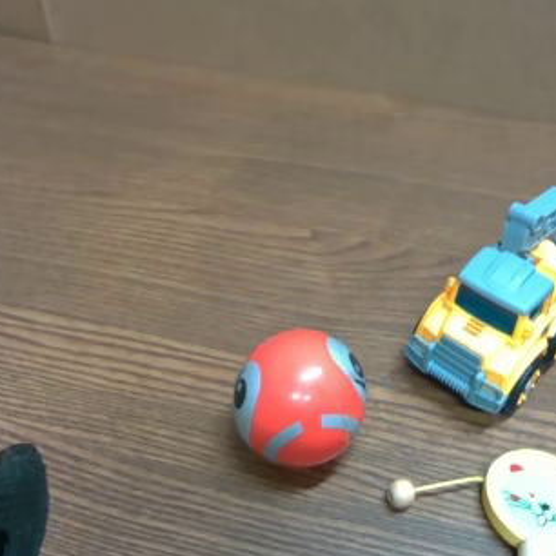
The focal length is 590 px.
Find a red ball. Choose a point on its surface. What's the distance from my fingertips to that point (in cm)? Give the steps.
Where the fingertips would meet: pixel (332, 475), depth: about 9.5 cm
Red ball: pixel (302, 393), depth: about 23.6 cm
Ahead = object depth - fingertip depth = 23.6 - 9.5 = 14.1 cm
Right of the fingertips: about -1.3 cm
Down from the fingertips: about 1.7 cm
Straight-line distance = sqrt(ahead^2 + right^2 + down^2) = sqrt(14.1^2 + (-1.3)^2 + 1.7^2) = 14.3 cm
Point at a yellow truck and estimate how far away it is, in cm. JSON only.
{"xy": [495, 327], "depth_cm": 28.4}
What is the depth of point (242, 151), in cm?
49.1
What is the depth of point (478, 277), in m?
0.283
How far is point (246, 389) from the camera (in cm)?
24.4
